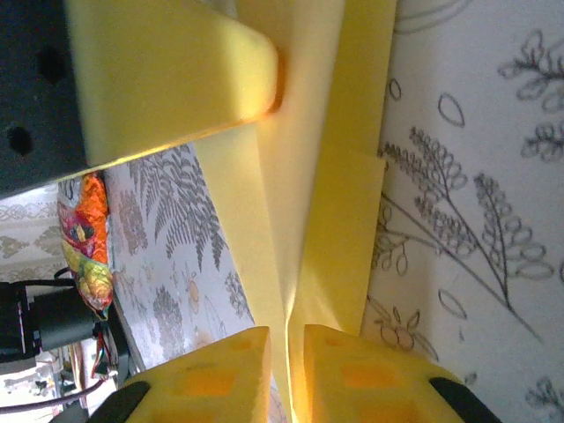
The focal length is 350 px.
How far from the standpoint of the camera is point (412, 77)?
0.07 metres

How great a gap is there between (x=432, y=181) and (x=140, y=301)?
258 millimetres

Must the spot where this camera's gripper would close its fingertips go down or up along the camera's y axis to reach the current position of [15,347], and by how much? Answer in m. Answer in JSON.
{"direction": "down", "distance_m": 0.096}

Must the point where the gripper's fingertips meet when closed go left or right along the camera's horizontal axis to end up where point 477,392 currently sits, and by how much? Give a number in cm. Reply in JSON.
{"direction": "right", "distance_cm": 3.6}

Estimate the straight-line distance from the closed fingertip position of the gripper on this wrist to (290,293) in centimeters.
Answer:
1.3

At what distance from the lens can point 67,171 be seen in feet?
0.22

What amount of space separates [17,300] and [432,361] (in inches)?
16.37

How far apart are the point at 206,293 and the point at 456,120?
0.13 m

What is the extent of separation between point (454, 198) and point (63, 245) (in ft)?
1.30

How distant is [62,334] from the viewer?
1.186 feet

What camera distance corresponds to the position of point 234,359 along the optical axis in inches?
2.81

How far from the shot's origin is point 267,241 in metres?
0.11

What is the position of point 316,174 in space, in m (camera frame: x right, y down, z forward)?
(0.008, -0.009, 0.086)

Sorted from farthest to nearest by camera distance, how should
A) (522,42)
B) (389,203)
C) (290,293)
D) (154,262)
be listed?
(154,262) → (290,293) → (389,203) → (522,42)

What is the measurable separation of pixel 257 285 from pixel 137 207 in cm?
15.8

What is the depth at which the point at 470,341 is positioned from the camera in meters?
0.07

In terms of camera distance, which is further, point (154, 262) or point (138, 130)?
point (154, 262)

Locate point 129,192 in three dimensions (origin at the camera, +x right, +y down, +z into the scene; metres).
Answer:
(-0.114, -0.014, 0.253)

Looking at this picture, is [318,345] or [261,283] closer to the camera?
[318,345]

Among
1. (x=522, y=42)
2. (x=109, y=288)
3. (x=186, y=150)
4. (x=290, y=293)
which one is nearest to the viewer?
(x=522, y=42)

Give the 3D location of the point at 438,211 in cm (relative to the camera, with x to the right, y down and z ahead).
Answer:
(3.0, 0.0, 6.7)

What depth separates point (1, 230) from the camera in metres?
0.60

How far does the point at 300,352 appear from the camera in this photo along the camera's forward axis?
99mm

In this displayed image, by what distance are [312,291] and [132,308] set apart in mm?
253

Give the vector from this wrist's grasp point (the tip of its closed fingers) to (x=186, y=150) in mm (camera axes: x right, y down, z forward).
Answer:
(-47, -64, 67)

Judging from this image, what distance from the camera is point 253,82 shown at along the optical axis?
0.07 metres

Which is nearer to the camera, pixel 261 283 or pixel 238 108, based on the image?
pixel 238 108
